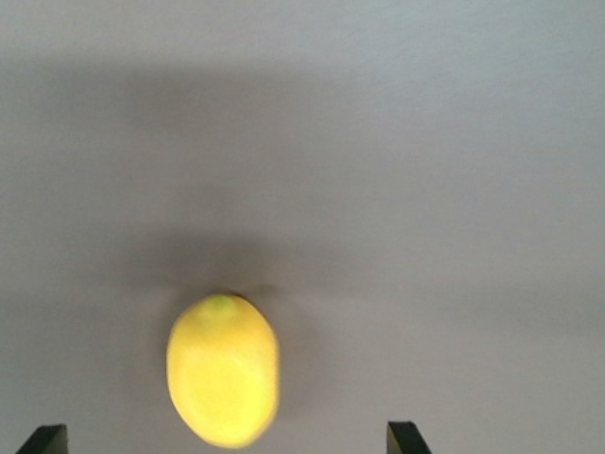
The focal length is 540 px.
Between point column 115, row 397 and point column 4, row 309, what's the distance, in cm? Tell me briefly.

Straight line: 9.1 centimeters.

Estimate the distance that separates point column 439, row 95 and point column 84, row 268. (Unit: cm) Tell me briefly.

Straight line: 22.7 centimeters.

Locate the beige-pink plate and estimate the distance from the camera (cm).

I don't see the beige-pink plate anywhere in the frame.

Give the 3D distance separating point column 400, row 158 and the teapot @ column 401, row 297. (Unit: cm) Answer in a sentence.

This image doesn't seem to have a teapot in it.

Do you see a lemon anywhere? Return a boolean.

true

